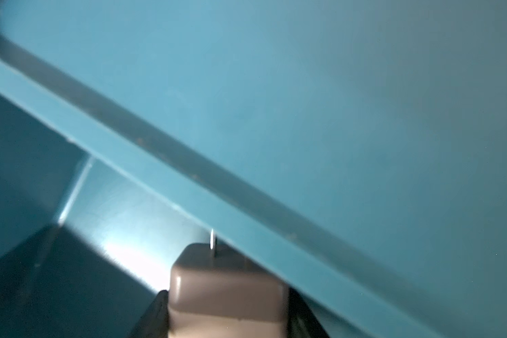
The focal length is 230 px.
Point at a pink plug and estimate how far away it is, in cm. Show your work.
Location: (226, 324)
Edges: (168, 303), (288, 303)
Size in pixels = 288 − 168 = 120 px
Actual size ≈ 3.8 cm
Depth = focal length × actual size ÷ size in pixels = 230 × 3.8 ÷ 120 = 7.3 cm
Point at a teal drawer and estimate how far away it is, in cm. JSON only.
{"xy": [295, 72], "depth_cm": 4.8}
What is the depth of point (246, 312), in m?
0.070
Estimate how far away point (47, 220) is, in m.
0.122
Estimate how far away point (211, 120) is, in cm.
5.0
